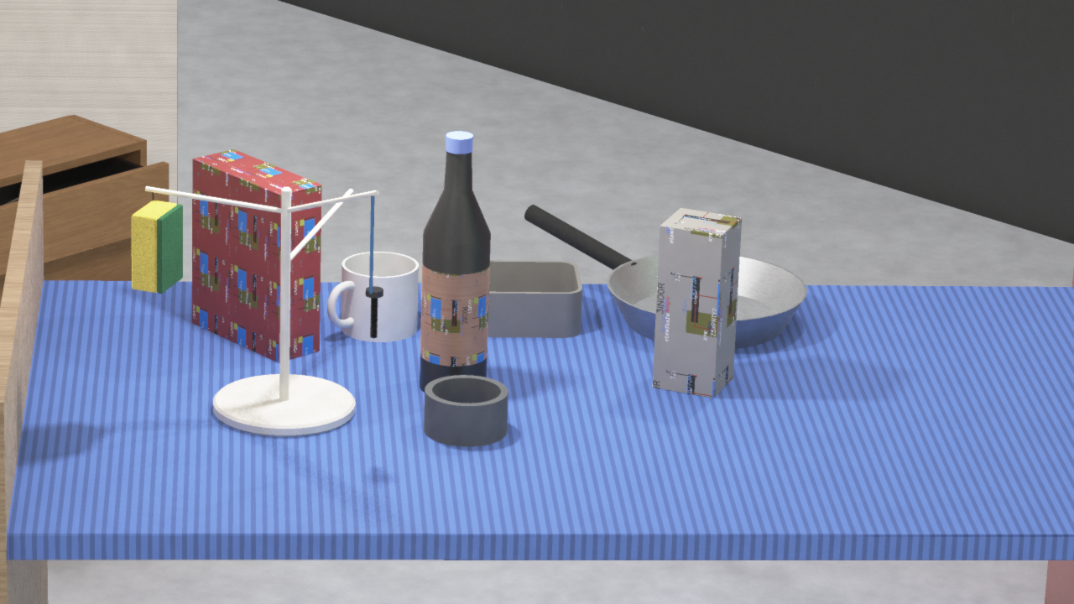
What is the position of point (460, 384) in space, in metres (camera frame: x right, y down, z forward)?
(-0.085, 0.092, 4.216)

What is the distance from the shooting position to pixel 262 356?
4385mm

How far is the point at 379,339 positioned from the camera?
444.1cm

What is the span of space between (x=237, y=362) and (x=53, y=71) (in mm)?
2047

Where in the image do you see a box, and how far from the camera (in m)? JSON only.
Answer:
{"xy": [253, 254], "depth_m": 4.359}

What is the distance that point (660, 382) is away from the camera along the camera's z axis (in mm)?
4328

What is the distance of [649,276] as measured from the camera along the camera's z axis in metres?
4.613

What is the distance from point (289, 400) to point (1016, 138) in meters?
2.933

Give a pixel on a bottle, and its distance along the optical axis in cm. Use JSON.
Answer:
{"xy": [455, 274], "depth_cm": 422.9}

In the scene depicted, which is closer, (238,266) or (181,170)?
(238,266)

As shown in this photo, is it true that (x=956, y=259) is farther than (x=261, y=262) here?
Yes

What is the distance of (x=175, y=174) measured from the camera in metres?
6.386

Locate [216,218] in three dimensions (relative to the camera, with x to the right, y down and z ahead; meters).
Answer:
(-0.372, -0.097, 4.397)

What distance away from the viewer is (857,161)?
716.5 centimetres

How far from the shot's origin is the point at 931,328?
4547 mm

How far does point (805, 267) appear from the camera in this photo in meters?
6.695

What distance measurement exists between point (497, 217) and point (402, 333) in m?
2.450

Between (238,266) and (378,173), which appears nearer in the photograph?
(238,266)

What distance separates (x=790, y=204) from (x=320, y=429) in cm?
295.2
